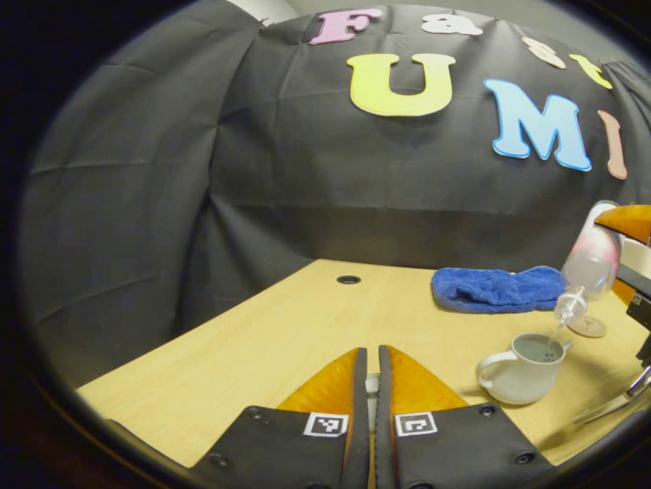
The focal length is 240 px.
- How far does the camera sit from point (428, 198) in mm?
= 565
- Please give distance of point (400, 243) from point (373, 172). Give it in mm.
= 236
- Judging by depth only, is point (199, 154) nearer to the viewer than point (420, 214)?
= No.
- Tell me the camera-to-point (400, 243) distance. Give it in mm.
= 626
